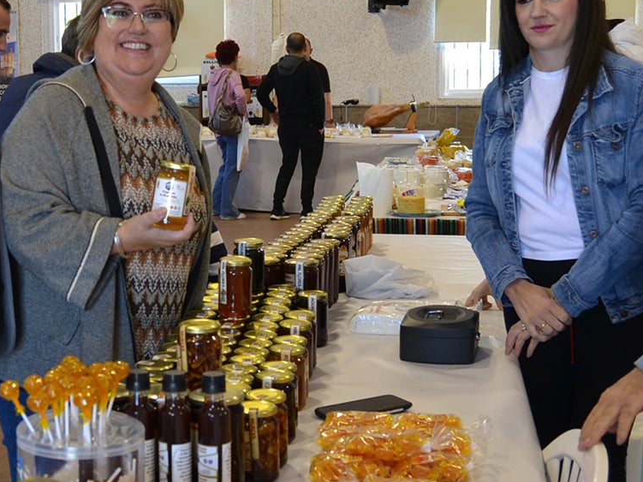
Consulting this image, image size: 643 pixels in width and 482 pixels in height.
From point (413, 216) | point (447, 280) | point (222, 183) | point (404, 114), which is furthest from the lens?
point (404, 114)

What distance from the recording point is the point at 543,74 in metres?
2.28

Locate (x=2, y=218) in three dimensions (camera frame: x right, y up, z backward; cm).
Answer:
(-65, 5, -200)

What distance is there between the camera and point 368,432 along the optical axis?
1712mm

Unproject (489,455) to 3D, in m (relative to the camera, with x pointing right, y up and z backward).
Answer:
(0.29, -0.37, -1.75)

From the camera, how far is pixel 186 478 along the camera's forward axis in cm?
140

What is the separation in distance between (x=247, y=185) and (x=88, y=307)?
312 inches

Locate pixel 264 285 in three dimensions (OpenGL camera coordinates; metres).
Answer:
(-0.14, -0.11, -2.44)

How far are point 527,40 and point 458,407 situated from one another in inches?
33.8

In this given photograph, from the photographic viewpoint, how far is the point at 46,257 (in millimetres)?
1937

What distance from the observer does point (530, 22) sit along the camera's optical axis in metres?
2.20

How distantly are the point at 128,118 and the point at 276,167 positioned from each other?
7672 millimetres

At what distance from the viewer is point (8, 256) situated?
202cm

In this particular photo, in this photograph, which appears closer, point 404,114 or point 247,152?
point 247,152

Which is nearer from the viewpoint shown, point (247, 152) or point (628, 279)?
point (628, 279)

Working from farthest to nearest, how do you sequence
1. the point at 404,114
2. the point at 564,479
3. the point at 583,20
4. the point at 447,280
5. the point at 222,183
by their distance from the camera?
1. the point at 404,114
2. the point at 222,183
3. the point at 447,280
4. the point at 583,20
5. the point at 564,479

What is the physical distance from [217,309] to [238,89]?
686cm

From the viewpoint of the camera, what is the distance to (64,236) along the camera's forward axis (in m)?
1.92

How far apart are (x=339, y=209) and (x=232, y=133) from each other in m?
5.79

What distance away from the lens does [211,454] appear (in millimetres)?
1401

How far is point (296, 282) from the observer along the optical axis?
8.02 feet

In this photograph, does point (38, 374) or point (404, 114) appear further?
point (404, 114)

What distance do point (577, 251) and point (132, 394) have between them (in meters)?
1.19
